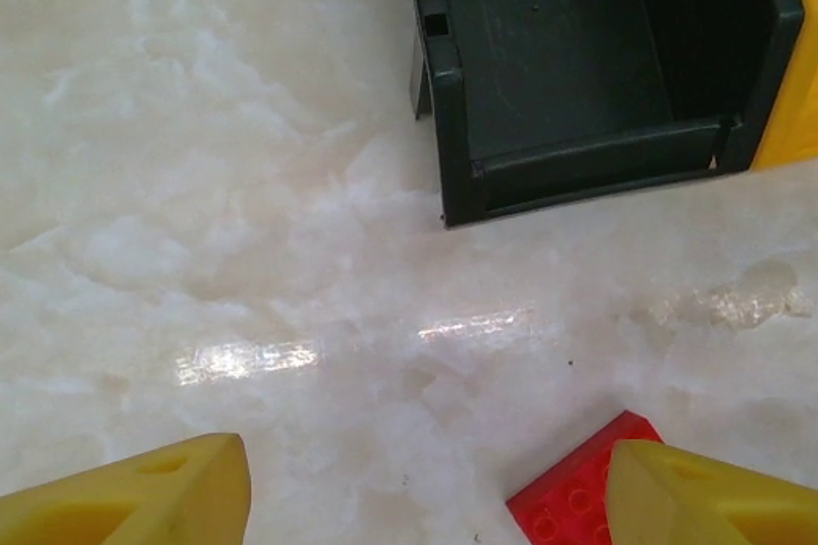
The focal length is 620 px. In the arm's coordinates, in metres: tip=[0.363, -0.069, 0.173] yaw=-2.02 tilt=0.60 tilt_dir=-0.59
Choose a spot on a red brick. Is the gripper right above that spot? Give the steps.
Red brick: at (574, 509)
Where the gripper would land: (390, 383)
Gap right in the picture ≈ 0.068 m
Gap up in the picture ≈ -0.045 m
Picture right, in the arm's axes = (cos(yaw), sin(yaw)) = (cos(-2.02), sin(-2.02)) = (-0.434, -0.901)
Picture up, in the arm's axes = (-sin(yaw), cos(yaw)) = (0.901, -0.434)
Move = gap right * picture right + gap up * picture up = 0.068 * (-0.434, -0.901) + (-0.045) * (0.901, -0.434) = (-0.070, -0.042) m
Goal = tip + move = (0.363, -0.069) + (-0.070, -0.042) = (0.293, -0.111) m
Distance to move = sqrt((-0.070)^2 + (-0.042)^2) = 0.082 m
Lined up (within 0.02 m)? 0.082 >= 0.02, so no
